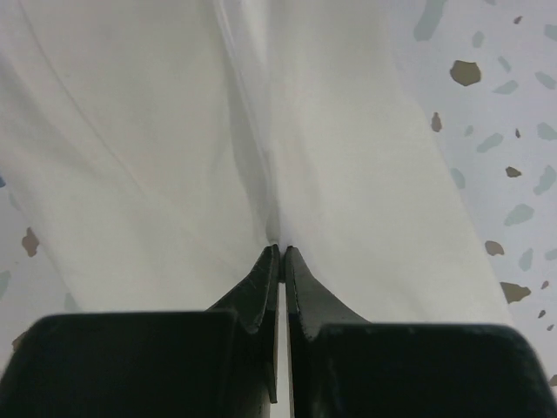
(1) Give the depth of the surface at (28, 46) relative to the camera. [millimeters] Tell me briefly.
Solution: Approximately 182 millimetres.
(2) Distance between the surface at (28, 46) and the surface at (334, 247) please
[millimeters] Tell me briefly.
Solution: 202 millimetres or so.
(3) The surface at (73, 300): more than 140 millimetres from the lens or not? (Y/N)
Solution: Y
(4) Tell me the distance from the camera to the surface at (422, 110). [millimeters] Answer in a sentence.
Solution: The camera is 199 millimetres from the surface at (422, 110).
